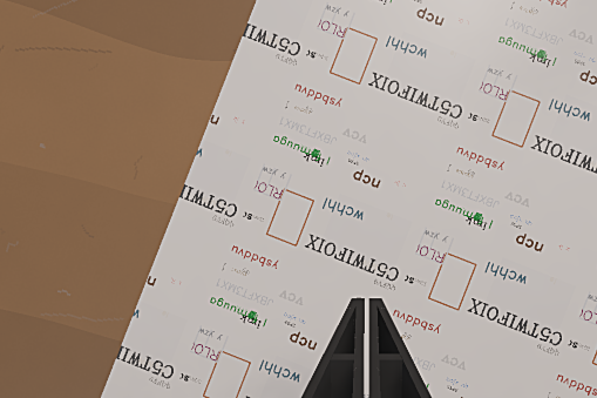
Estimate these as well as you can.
How far must the end effector travel sideways and vertically to aim directly at the sheet of paper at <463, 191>? Tell me briefly. I'd say 32 mm to the right and 11 mm up.
Which side would I find the surface at <48, 34> on relative to my fingers, left or right? Tell me briefly. The surface at <48, 34>? left.
From the fingertips, how would one move along the gripper's axes to arrive at the surface at <432, 46>? Use a full sentence. Shift 22 mm to the right, 57 mm up and 80 mm forward.
